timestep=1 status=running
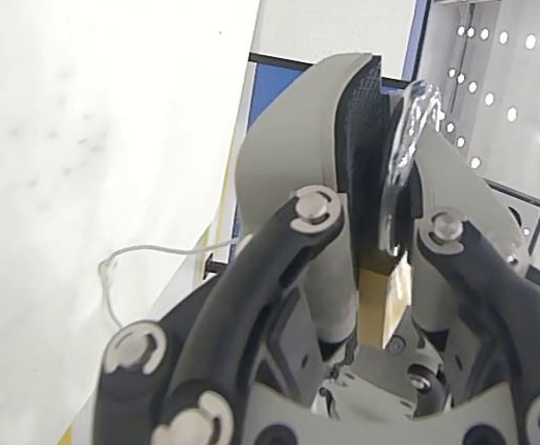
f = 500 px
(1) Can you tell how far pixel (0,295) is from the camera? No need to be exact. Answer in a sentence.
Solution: The image puts pixel (0,295) at a depth of 1ft.
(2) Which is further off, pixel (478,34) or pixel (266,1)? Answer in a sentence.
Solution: Of pixel (478,34) and pixel (266,1), the more remote from the camera is pixel (478,34).
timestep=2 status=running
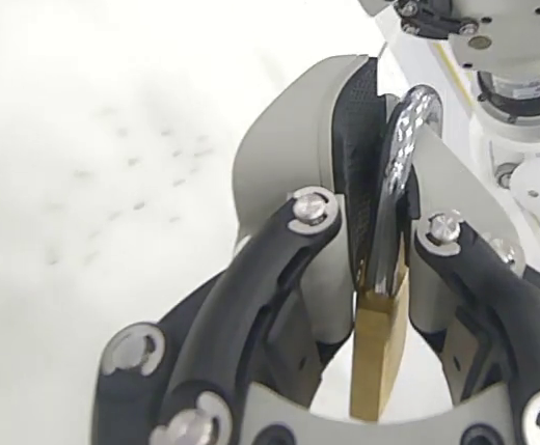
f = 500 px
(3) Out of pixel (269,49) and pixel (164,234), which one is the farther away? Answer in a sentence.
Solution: Of the two, pixel (269,49) and pixel (164,234), the farther is pixel (269,49).
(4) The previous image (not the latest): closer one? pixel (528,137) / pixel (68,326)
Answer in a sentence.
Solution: Comparing how far pixel (528,137) and pixel (68,326) are from the camera, the nearer is pixel (68,326).
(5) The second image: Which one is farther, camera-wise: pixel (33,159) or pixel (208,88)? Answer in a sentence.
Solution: Of pixel (33,159) and pixel (208,88), the camera is farther from pixel (208,88).
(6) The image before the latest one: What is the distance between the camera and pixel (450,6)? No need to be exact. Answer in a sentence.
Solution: In camera coordinates, pixel (450,6) has a depth of 31ft.
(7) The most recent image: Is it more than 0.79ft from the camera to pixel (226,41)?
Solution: yes
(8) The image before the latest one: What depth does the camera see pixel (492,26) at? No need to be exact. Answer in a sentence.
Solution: Seen from the camera, pixel (492,26) lies at a depth of 31ft.
